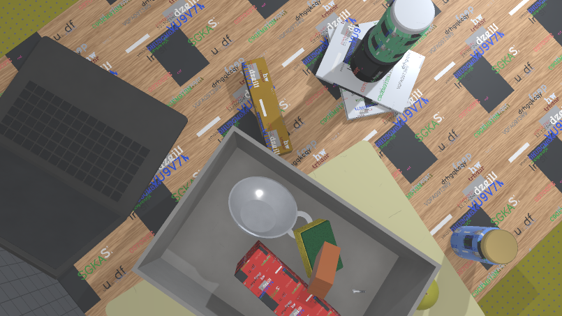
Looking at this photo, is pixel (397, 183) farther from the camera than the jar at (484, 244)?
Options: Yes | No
Yes
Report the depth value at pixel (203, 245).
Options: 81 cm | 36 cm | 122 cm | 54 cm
81 cm
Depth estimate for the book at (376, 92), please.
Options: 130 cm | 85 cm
85 cm
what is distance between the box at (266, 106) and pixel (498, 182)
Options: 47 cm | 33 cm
47 cm
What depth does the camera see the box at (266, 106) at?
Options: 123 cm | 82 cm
82 cm
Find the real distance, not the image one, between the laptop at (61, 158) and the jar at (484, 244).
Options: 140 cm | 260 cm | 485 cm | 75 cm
75 cm
